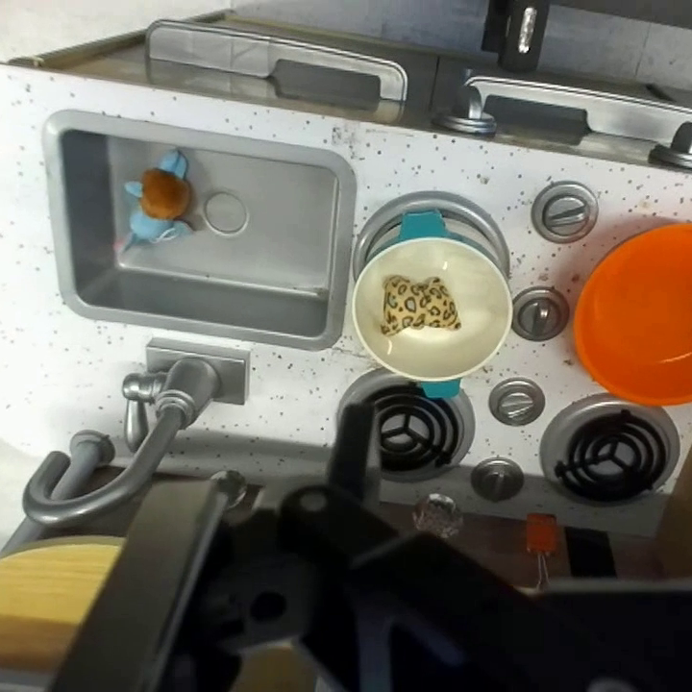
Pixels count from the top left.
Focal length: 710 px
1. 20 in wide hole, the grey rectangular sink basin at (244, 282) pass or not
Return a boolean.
true
